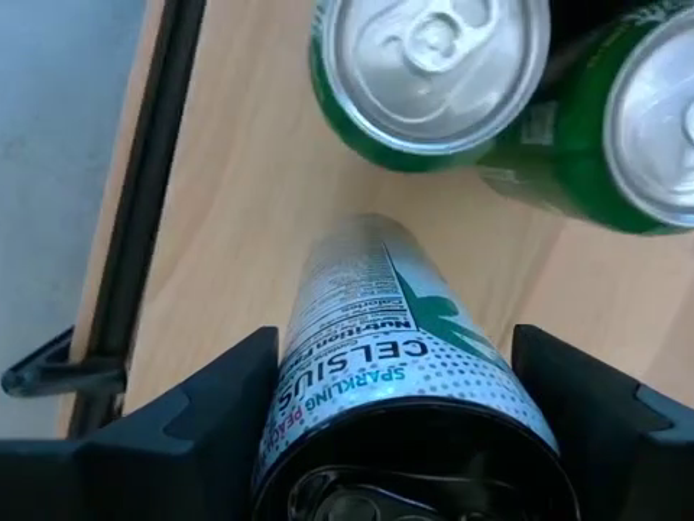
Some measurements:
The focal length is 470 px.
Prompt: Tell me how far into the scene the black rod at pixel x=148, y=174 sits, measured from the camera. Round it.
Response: Looks like 10 in.

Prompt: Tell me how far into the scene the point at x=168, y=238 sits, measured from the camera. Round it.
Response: Looks like 10 in.

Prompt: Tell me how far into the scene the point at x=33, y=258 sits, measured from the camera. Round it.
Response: Looks like 47 in.

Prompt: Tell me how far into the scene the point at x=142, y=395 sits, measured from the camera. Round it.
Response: Looks like 11 in.

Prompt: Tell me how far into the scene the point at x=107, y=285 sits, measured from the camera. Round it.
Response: Looks like 11 in.

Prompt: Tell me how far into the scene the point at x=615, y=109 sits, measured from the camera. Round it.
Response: Looks like 5 in.

